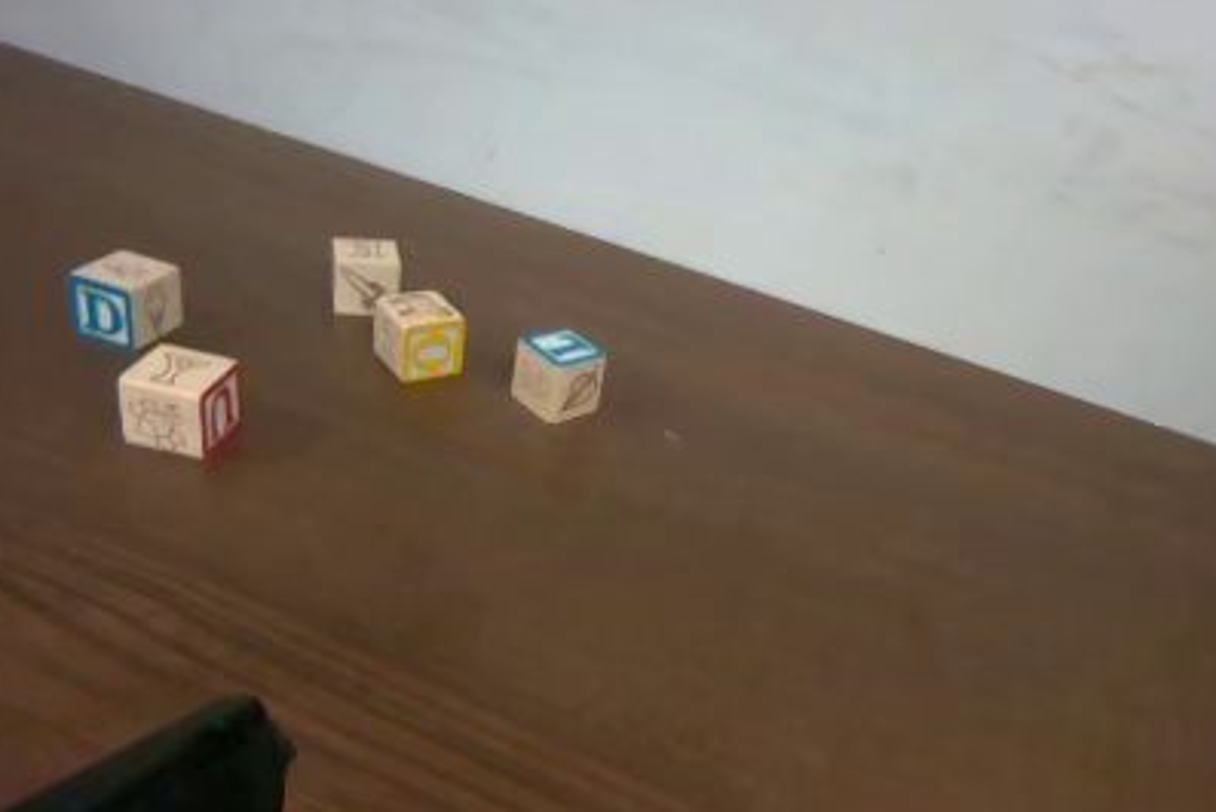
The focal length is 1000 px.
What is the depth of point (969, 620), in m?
0.404
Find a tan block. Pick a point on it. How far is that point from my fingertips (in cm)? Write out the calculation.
Where the fingertips would meet: pixel (752, 751), depth: about 9.5 cm
Tan block: pixel (182, 390), depth: about 36.5 cm
Ahead = object depth - fingertip depth = 36.5 - 9.5 = 27.0 cm
Right of the fingertips: about -21.1 cm
Down from the fingertips: about -3.3 cm
Total distance = sqrt(ahead^2 + right^2 + down^2) = sqrt(27.0^2 + (-21.1)^2 + (-3.3)^2) = 34.4 cm
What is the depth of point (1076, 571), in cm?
45.0
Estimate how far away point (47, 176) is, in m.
0.560
